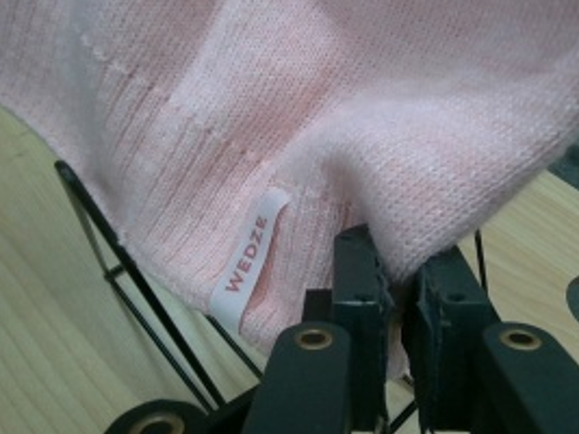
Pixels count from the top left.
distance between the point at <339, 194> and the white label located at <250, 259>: 3.9 cm
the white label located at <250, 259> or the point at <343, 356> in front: the point at <343, 356>
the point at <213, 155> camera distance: 14.3 cm
